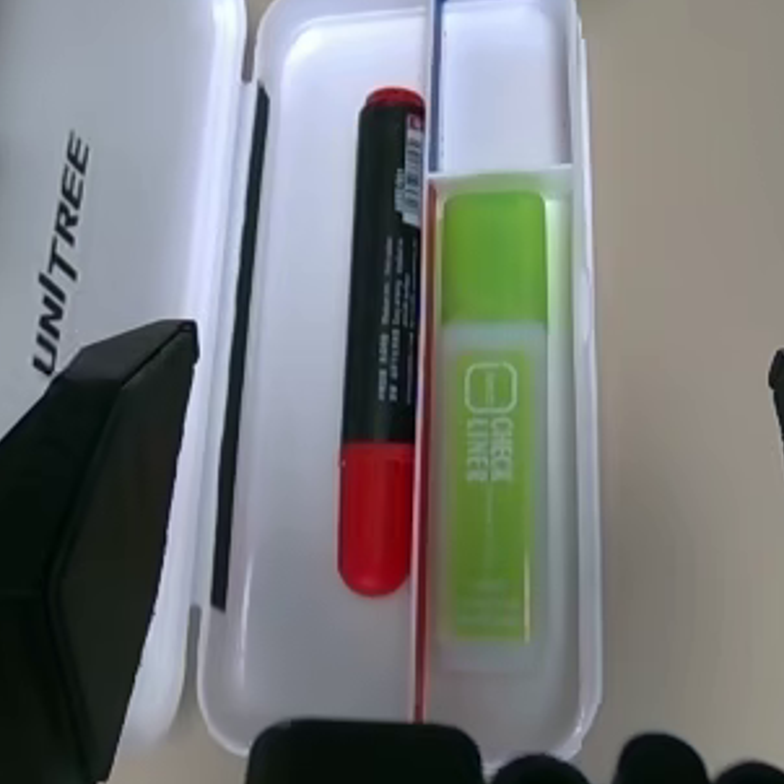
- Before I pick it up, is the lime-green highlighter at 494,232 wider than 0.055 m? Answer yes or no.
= no
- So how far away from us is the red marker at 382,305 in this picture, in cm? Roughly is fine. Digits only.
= 24
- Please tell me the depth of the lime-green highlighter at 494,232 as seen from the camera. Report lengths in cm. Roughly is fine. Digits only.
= 24
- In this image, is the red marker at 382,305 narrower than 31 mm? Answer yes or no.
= yes
